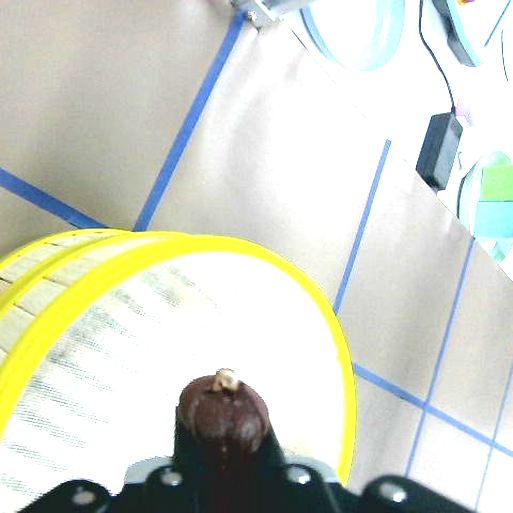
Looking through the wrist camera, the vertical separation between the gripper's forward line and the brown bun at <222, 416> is 1.7cm up.
